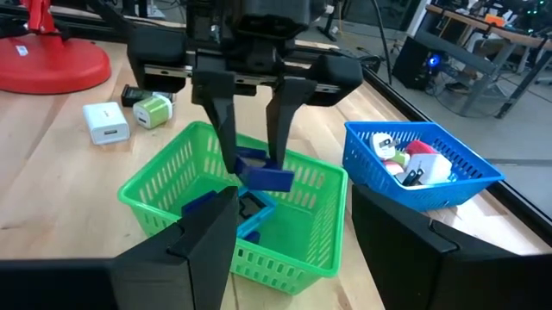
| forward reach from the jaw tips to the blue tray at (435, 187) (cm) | 15 |
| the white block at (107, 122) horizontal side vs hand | left |
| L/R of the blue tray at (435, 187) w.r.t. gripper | right |
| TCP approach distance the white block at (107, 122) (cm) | 19 |
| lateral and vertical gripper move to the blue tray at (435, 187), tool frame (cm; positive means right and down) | (15, 7) |
